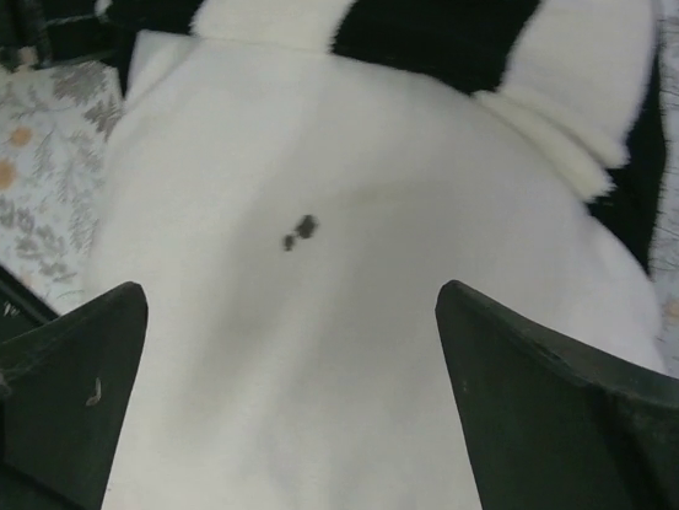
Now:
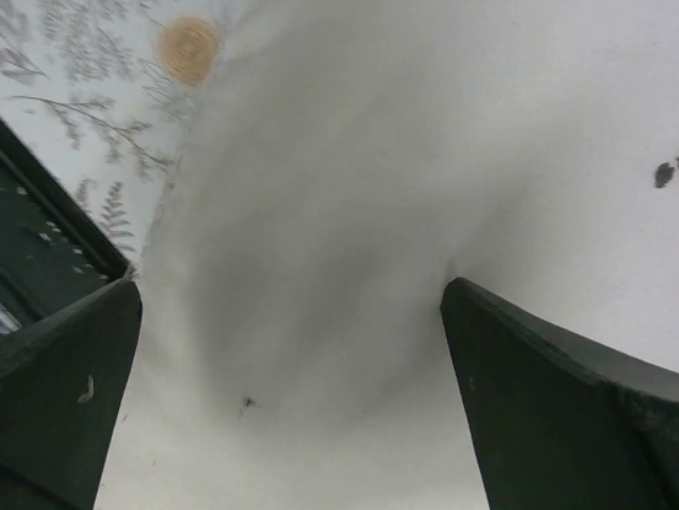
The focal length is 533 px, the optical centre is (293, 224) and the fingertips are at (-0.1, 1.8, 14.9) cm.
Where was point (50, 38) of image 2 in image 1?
[79, 248]
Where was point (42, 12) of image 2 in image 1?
[72, 233]
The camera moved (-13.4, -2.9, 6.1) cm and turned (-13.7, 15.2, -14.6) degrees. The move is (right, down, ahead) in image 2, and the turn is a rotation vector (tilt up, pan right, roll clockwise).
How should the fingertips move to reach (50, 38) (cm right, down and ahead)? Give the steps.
In image 1: (79, 248)
Lens distortion: small
Without the rotation = (79, 248) rotated by (13.7, -15.2, 14.6) degrees = (-101, 26)
Shift in x = -101 - 50 = -151 px
Pixels from centre = -101 - 293 = -394 px
Depth = (focal length * move right - pixels from centre * move ahead) / shift = (533 * (-13.4) - (-394) * 6.1) / (-151) = (-7142.2 - (-2403.4)) / (-151) = -4738.8 / (-151) = 31.4 cm
Right of the camera ~ -14.5 cm
Down from the camera ~ -11.1 cm
From the fingertips = (right, down, depth) - fingertips = (-14.5, -11.1, 31.4) - (-0.1, 1.8, 14.9) = (-14.4, -12.9, 16.5) cm
Between the fingers? no
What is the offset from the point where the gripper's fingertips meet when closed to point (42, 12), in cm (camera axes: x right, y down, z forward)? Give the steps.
In image 1: (72, 233)
Lens distortion: small
Without the rotation = (72, 233) rotated by (13.7, -15.2, 14.6) degrees = (-108, 5)
Shift in x = -108 - 42 = -150 px
Pixels from centre = -108 - 293 = -401 px
Depth = (focal length * move right - pixels from centre * move ahead) / shift = (533 * (-13.4) - (-401) * 6.1) / (-150) = (-7142.2 - (-2446.1)) / (-150) = -4696.1 / (-150) = 31.3 cm
Right of the camera ~ -14.9 cm
Down from the camera ~ -12.6 cm
From the fingertips = (right, down, depth) - fingertips = (-14.9, -12.6, 31.3) - (-0.1, 1.8, 14.9) = (-14.8, -14.4, 16.4) cm
Between the fingers? no
